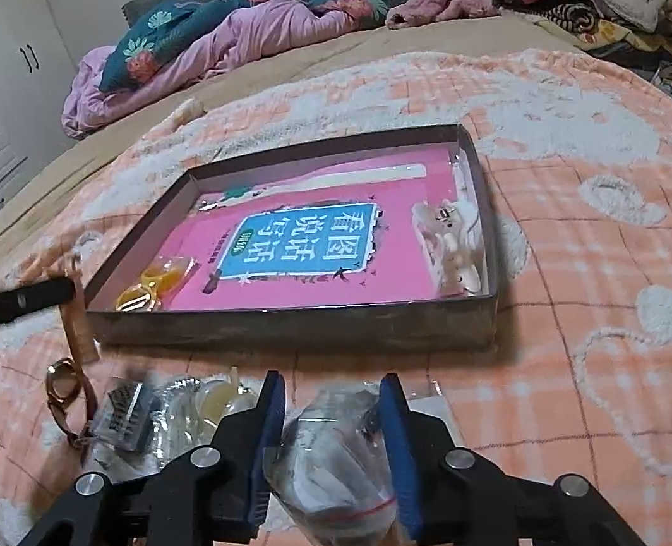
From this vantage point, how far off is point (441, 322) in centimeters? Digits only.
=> 18
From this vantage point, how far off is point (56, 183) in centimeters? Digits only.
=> 90
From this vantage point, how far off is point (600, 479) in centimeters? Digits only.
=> 12
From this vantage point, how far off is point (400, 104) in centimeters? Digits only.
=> 52
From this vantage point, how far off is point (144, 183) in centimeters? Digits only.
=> 54
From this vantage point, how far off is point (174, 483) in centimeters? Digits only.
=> 6
